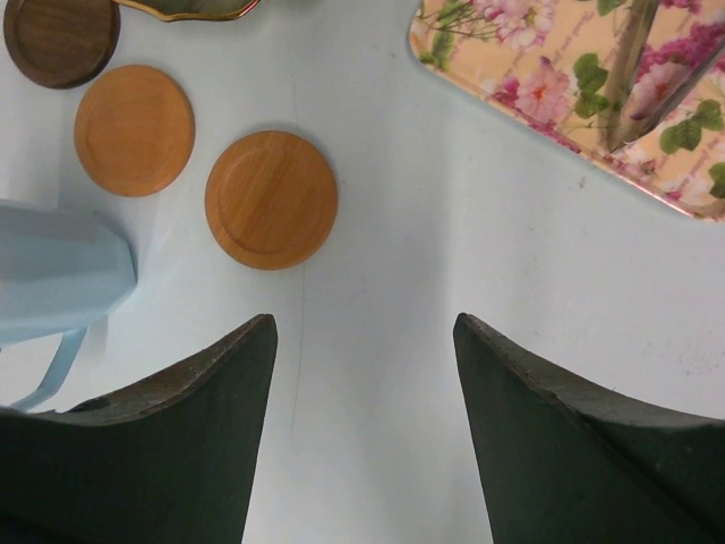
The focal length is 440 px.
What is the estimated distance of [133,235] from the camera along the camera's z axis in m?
0.307

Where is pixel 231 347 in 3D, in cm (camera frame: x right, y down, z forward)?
(-3.4, 1.8, 11.0)

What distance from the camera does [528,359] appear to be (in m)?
0.101

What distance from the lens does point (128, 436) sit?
2.34 inches

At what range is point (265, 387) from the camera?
13.6cm

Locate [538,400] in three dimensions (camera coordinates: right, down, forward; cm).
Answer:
(3.0, 2.2, 7.8)

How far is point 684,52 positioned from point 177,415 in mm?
306

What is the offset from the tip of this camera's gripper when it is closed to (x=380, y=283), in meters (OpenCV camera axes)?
(0.009, -0.011, 0.130)

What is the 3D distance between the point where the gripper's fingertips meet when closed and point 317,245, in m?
0.139

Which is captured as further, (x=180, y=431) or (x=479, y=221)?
(x=479, y=221)

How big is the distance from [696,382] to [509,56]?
0.714 feet

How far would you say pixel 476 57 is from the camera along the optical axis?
264 mm

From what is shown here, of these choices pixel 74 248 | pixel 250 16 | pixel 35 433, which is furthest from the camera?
pixel 250 16

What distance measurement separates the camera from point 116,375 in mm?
313

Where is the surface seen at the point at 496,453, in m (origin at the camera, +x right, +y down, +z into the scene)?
(0.030, 0.042, 0.103)

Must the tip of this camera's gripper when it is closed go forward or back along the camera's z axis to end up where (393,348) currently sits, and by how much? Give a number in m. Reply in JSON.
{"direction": "forward", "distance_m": 0.130}

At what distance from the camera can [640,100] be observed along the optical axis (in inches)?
9.76

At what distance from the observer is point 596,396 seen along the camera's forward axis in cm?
8.0

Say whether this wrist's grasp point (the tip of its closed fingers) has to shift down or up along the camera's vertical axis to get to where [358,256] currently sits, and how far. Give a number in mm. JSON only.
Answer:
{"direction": "up", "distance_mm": 29}

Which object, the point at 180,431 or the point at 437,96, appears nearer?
the point at 180,431

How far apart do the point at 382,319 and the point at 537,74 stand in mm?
173

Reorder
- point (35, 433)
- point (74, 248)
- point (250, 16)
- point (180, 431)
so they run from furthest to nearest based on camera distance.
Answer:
1. point (250, 16)
2. point (74, 248)
3. point (180, 431)
4. point (35, 433)

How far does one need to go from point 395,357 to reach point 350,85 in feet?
0.571

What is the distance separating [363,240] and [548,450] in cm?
21.6

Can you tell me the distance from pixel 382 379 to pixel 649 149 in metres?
0.206

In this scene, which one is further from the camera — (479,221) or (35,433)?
(479,221)

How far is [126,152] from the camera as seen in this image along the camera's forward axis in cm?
30.1
